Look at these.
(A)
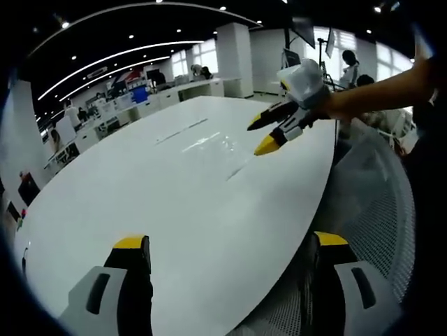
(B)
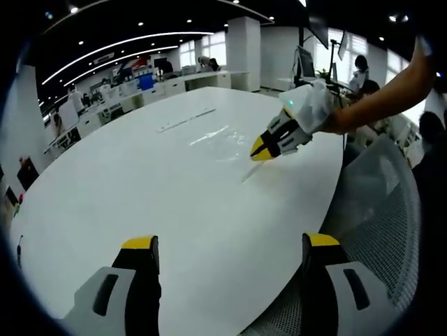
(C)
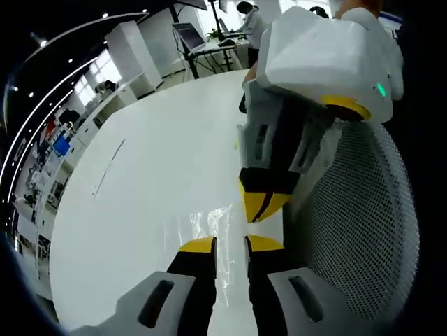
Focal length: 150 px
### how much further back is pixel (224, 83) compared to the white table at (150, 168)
~8.3 inches

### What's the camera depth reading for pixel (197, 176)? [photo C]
~11.9 inches

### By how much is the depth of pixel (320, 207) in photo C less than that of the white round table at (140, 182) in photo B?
4.6 inches

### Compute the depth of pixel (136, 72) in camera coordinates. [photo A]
~181.7 inches

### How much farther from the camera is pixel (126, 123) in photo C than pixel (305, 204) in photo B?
14.5 inches

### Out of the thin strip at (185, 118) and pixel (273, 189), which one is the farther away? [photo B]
the thin strip at (185, 118)

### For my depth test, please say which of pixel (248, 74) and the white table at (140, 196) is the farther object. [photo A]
pixel (248, 74)

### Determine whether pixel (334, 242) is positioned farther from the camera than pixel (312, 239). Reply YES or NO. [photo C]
NO

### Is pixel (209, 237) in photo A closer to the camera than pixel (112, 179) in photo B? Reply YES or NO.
YES

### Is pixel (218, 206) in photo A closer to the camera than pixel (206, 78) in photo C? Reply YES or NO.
YES

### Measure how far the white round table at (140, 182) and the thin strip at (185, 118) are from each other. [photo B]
~15.0 inches

